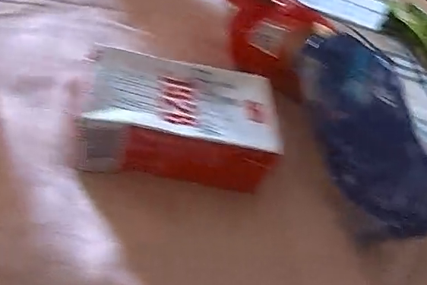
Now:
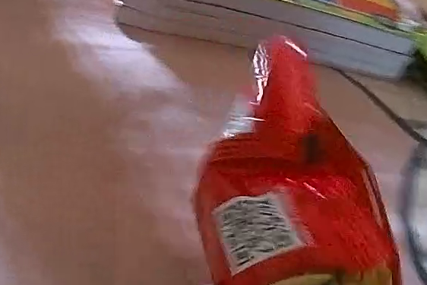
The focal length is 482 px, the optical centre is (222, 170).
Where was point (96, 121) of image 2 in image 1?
[203, 24]
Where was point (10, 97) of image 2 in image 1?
[150, 6]
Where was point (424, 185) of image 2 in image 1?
hidden
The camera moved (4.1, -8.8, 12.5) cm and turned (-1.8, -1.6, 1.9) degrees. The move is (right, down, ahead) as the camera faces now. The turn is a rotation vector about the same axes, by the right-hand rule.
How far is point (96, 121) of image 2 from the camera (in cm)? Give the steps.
In image 1: (203, 24)
Lens distortion: too large to triangulate
Depth by eye ≈ 18.2 cm
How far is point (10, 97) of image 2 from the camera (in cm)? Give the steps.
In image 1: (150, 6)
Lens distortion: too large to triangulate
Depth by eye ≈ 17.7 cm
